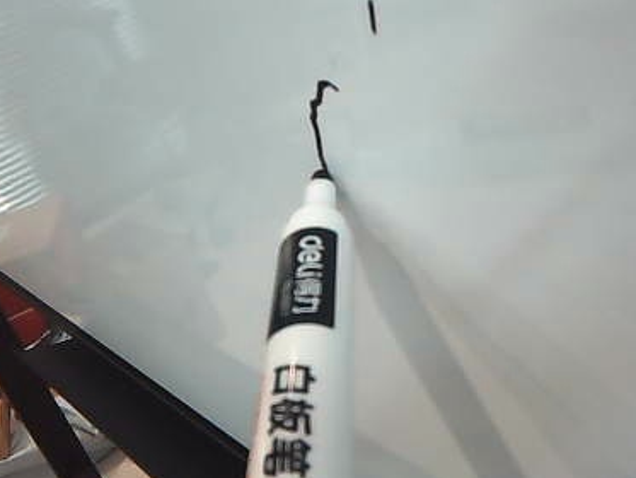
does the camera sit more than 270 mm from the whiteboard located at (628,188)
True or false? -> False.
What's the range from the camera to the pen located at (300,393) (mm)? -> 110
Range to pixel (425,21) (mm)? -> 131
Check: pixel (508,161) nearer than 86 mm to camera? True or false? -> False.
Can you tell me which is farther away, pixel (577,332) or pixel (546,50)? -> pixel (577,332)
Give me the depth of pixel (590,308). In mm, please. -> 135
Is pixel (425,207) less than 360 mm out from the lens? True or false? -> True.
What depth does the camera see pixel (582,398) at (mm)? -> 150
